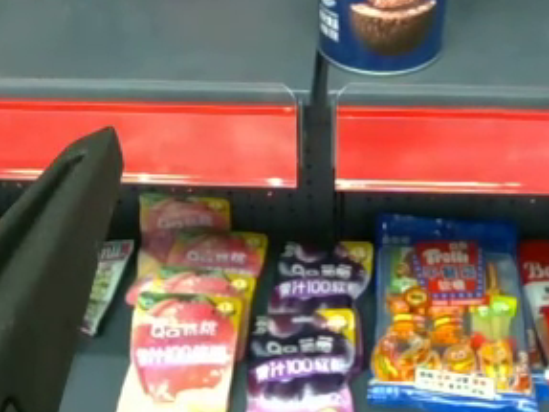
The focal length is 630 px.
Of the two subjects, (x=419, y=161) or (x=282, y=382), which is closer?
(x=419, y=161)

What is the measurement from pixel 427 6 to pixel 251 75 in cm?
9.0

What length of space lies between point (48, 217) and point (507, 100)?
0.231 meters

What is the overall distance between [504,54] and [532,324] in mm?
421

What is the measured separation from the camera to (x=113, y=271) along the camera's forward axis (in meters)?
0.743

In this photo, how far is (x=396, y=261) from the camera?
68.5cm

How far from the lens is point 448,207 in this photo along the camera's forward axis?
72.3cm

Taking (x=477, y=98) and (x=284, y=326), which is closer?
(x=477, y=98)

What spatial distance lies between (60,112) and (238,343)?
1.271 feet

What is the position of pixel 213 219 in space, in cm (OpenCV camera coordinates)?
(-7.3, 1.6, 77.8)

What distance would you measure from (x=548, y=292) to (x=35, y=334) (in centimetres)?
66.4

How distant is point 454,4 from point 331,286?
0.405 m

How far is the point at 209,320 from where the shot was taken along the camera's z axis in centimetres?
65.3

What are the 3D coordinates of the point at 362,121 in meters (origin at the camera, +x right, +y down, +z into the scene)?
(0.041, -0.039, 0.286)

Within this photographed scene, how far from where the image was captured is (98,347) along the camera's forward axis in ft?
2.242

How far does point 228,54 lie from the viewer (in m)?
0.324

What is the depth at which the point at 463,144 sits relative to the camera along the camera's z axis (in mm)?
283

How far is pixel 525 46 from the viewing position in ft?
1.013

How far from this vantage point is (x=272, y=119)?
29.0cm

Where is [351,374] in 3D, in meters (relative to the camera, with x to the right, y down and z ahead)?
(0.078, 0.169, 0.628)

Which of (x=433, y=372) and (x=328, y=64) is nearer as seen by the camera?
(x=328, y=64)
